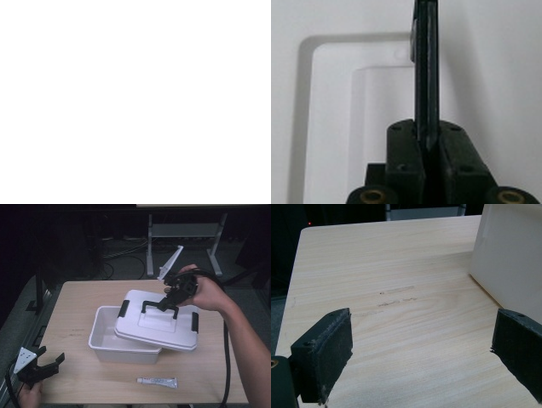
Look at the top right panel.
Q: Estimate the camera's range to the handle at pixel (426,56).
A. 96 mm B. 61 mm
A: A
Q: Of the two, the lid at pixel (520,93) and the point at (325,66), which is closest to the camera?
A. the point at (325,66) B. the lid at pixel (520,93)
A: B
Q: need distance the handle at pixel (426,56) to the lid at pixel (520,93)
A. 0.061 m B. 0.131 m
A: A
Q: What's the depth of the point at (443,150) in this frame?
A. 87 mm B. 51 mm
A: A
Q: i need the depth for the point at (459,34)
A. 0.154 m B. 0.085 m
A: A
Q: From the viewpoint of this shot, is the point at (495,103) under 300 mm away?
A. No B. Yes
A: B
